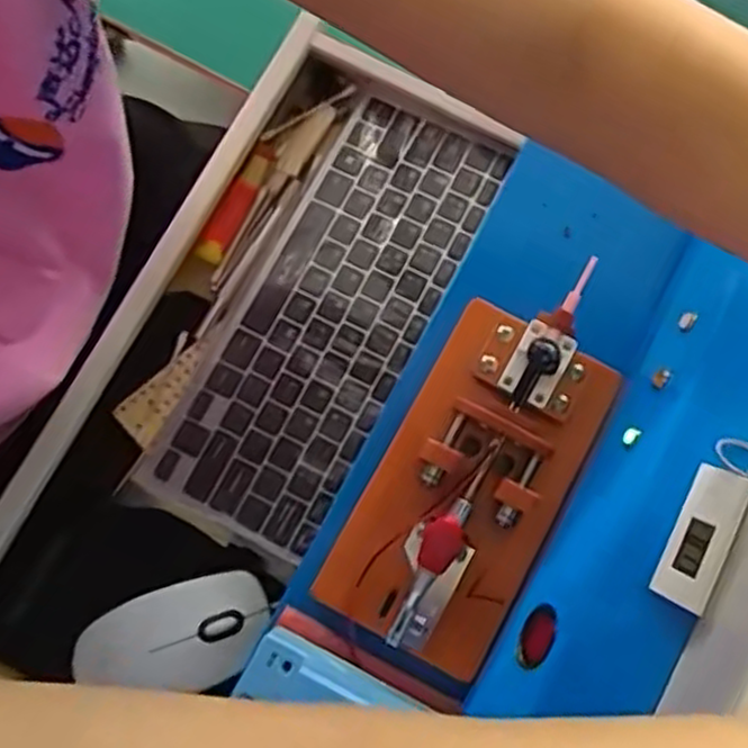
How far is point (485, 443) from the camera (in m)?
0.362
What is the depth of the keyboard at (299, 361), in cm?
48.1
